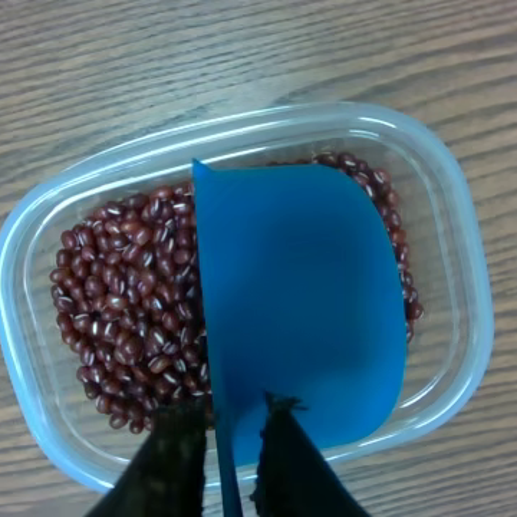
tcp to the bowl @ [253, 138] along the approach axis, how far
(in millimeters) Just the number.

78

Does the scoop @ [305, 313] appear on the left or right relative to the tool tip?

right

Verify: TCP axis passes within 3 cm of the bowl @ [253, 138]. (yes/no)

No.

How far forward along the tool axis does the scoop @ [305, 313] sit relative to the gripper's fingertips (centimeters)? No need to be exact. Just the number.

3

